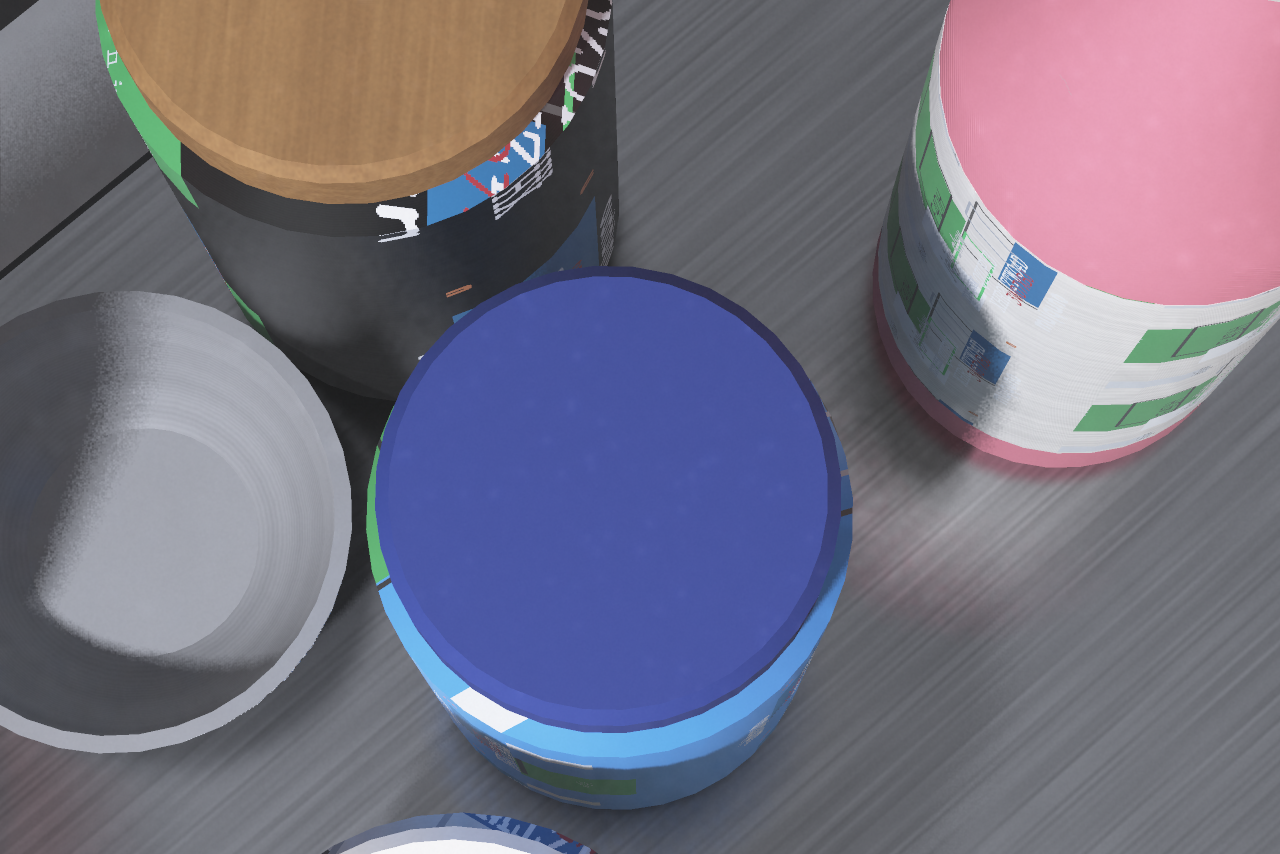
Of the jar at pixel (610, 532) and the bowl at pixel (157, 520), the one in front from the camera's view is the jar.
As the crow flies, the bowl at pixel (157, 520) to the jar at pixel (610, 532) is 6.4 inches.
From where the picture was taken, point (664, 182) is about 22.6 inches away.
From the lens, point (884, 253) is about 21.3 inches away.
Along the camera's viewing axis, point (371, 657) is 21.9 inches out.
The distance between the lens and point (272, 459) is 21.8 inches.
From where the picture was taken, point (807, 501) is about 16.5 inches away.
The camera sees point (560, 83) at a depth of 17.4 inches.
